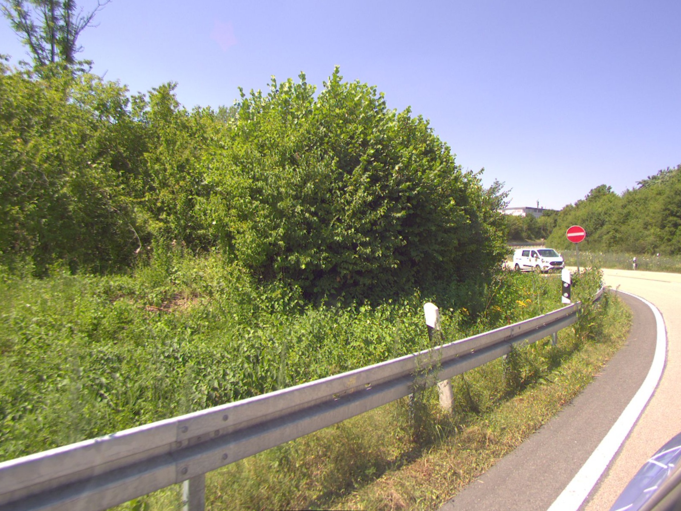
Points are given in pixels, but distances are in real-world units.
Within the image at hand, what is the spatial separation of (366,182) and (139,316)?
443 cm

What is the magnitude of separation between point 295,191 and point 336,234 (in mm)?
1050

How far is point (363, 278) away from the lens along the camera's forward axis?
783 cm

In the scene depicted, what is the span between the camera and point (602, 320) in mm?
8739

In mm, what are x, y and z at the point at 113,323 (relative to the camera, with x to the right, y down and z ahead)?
(-3063, 888, 5596)

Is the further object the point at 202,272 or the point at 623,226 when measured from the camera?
the point at 623,226

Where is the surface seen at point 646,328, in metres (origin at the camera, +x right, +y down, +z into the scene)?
(6.23, 1.43, 8.92)

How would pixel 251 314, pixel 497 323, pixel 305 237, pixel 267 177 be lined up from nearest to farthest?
pixel 251 314 → pixel 267 177 → pixel 305 237 → pixel 497 323

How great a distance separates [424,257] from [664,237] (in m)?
67.2

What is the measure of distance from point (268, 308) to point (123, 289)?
2.36 metres

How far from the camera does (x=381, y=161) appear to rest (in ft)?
28.0

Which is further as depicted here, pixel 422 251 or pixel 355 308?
pixel 422 251

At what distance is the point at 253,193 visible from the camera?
8.26 metres

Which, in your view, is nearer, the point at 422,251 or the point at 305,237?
the point at 305,237

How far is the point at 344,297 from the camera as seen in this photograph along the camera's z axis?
7371mm

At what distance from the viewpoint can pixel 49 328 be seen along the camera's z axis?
197 inches

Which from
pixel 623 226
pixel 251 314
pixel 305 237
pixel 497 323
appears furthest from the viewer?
pixel 623 226

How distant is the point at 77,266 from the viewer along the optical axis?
25.0 feet

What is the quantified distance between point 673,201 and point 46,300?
74082mm

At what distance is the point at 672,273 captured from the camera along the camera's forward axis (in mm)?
28291

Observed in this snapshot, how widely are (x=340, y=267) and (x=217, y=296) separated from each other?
2.58m

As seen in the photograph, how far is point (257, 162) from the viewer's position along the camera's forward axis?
7.37 meters

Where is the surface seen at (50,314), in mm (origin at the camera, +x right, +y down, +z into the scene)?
(-3620, 701, 5128)
